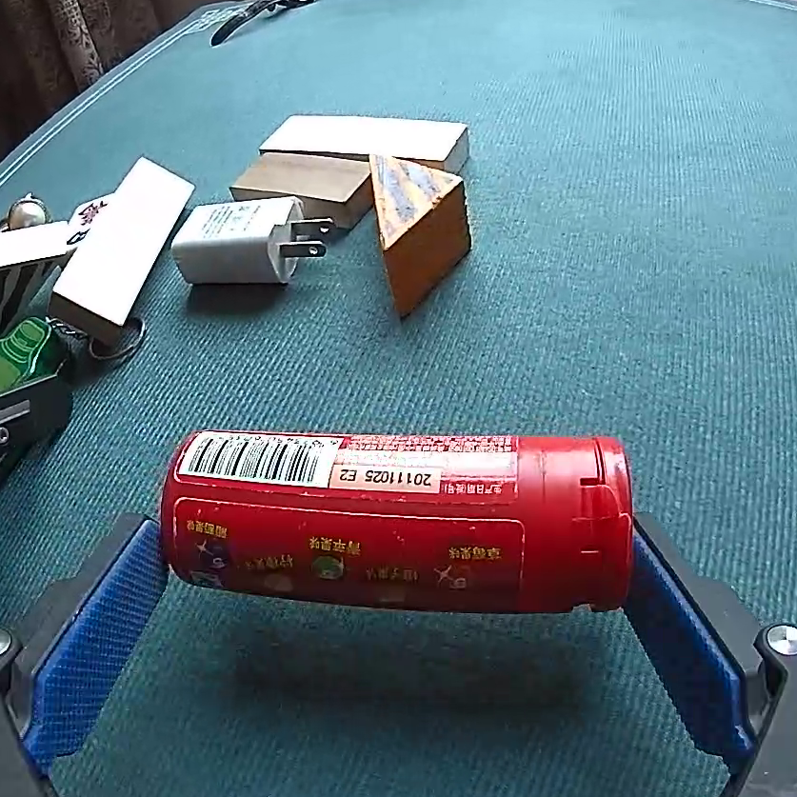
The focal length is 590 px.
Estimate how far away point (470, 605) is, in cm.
9.9
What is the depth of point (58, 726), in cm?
6.2
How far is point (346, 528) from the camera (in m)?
0.100
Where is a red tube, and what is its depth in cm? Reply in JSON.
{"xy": [394, 521], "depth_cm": 9.9}
